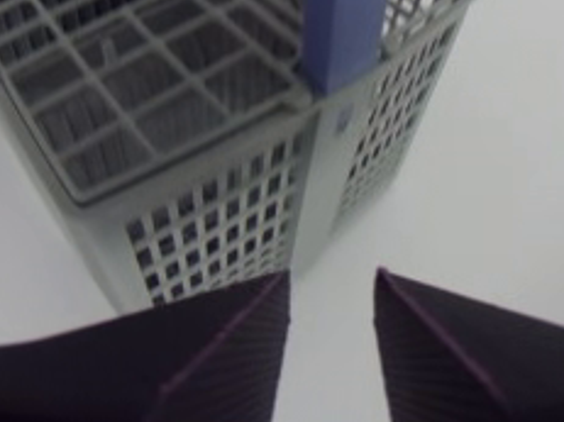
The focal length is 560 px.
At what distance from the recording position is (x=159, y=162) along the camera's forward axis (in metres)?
0.114

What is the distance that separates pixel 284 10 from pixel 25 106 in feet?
0.239

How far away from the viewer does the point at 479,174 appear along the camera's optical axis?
27.4 cm

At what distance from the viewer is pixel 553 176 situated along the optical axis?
276mm

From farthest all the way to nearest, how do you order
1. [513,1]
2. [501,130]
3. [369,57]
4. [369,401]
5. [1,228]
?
[513,1]
[501,130]
[1,228]
[369,401]
[369,57]

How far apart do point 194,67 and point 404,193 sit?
15.4 cm

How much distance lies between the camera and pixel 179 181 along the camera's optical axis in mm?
118

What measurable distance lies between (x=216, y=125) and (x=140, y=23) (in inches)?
1.63

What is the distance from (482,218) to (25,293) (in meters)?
0.215

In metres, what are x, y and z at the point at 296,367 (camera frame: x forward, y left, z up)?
(0.217, -0.005, -0.063)

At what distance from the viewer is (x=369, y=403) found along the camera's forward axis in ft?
0.691

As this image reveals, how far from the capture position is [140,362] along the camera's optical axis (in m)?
0.056

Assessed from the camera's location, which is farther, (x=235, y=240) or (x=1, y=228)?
(x=1, y=228)

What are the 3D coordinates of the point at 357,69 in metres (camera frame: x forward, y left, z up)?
(0.132, -0.018, 0.034)

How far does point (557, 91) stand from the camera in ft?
1.023

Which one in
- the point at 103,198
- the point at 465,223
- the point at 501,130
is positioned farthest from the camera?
the point at 501,130

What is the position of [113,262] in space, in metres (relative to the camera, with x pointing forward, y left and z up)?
(0.129, 0.040, -0.013)

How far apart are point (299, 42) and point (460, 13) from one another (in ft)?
0.197

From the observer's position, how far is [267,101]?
0.128 metres

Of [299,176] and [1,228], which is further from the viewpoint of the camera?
[1,228]

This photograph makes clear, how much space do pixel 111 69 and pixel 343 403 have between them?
152 mm

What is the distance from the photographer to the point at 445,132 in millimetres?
287

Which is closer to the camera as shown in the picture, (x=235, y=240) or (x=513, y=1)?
(x=235, y=240)
